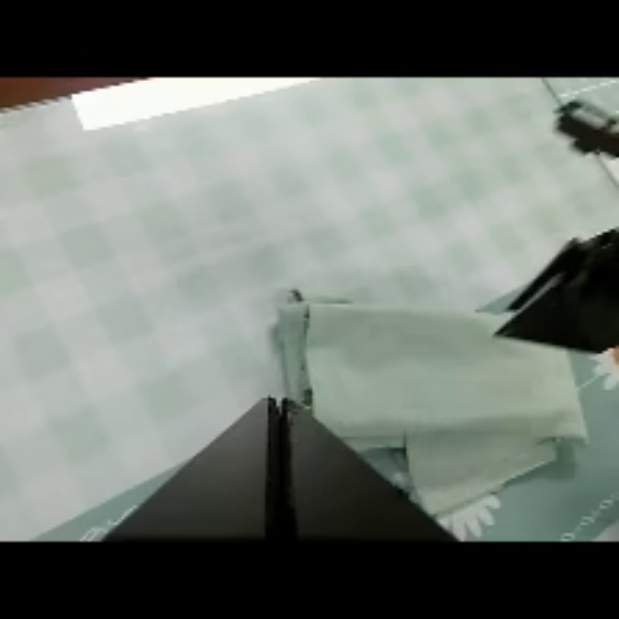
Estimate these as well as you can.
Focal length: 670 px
Out of point <197, 299> and point <498, 357>, which one is the farther away? Answer in a sentence.
Point <498, 357> sits farther back.
Tell me the distance from the camera to point <446, 327>. In cm, please. Round it. Tell me briefly.
Roughly 70 centimetres.
How far off is point <308, 183> from whoever took this picture? In cm, please. Round it. Tell me briefly.
Depth: 72 centimetres.
i need the depth for point <512, 272>
In cm, please. Round it. Tell me briefly.
About 78 centimetres.
How far is point <368, 379> from where the picture was taken? In cm, please. Round it. Answer in a sentence.
It's 66 centimetres away.
I need to know if point <20, 134> is closer than 34 centimetres to the camera. Return a boolean.
false
How far off is point <512, 272> from point <308, 183>? In cm, please. Round it. Tell me briefly.
Straight line: 27 centimetres.
Quick check: how far is point <498, 357> from point <20, 134>? In cm, please. Round it. Tell me briefly.
Around 53 centimetres.
